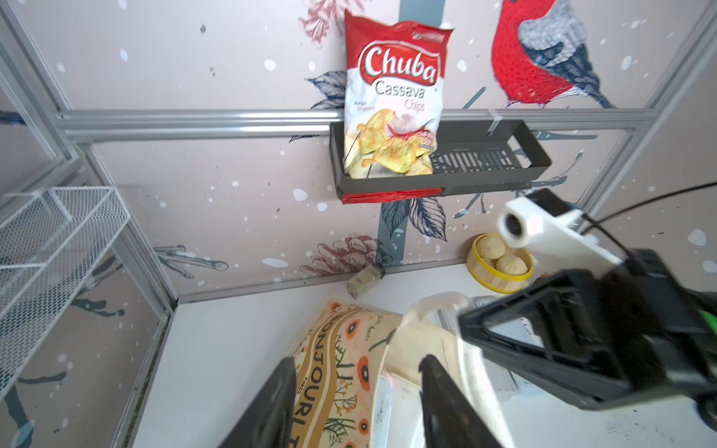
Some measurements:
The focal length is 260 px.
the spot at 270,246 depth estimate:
65.7 cm
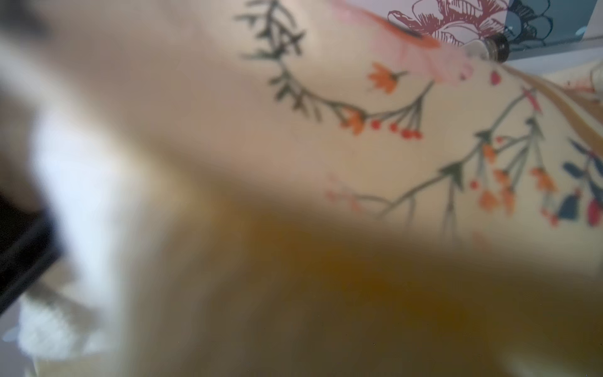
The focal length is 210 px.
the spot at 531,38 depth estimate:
33.0 cm
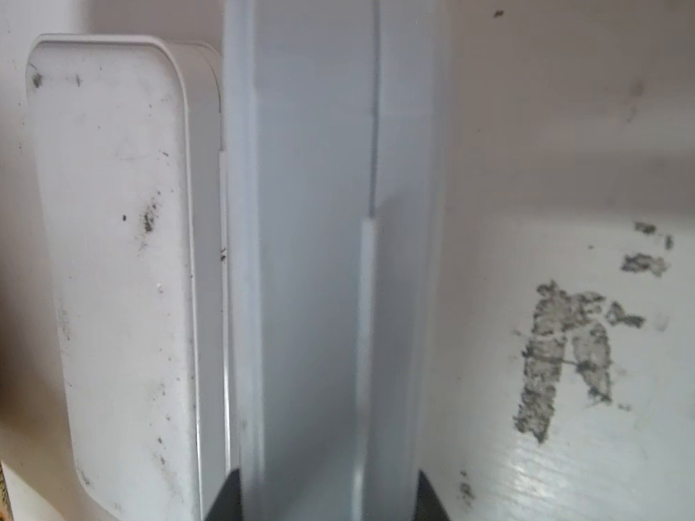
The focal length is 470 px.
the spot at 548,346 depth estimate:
13.4 cm
